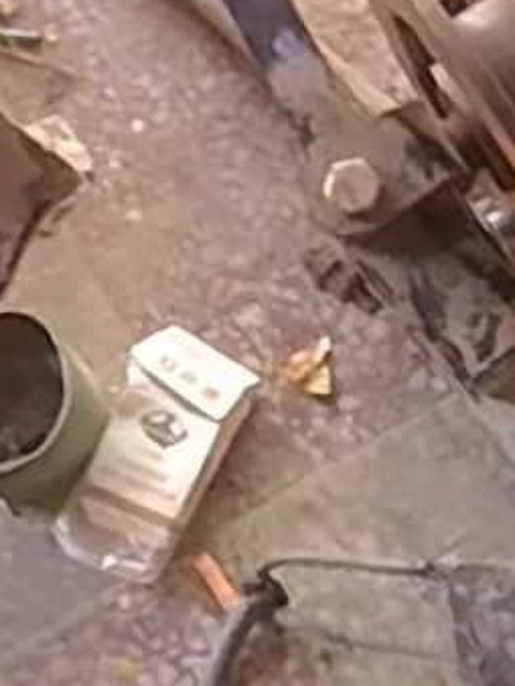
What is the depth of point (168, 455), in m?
0.657
